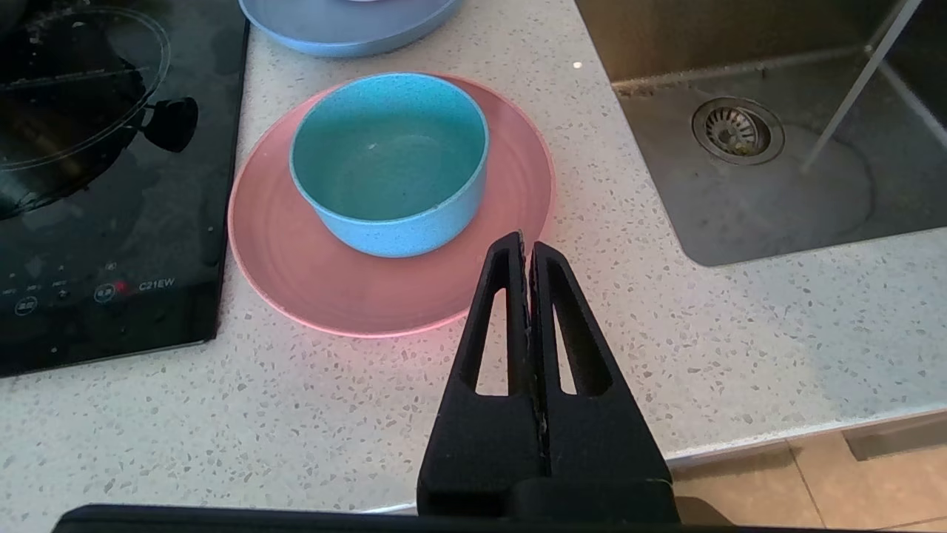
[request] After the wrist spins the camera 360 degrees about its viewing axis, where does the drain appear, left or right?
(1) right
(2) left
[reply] 1
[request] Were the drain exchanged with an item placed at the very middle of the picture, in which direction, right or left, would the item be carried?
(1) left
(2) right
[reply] 2
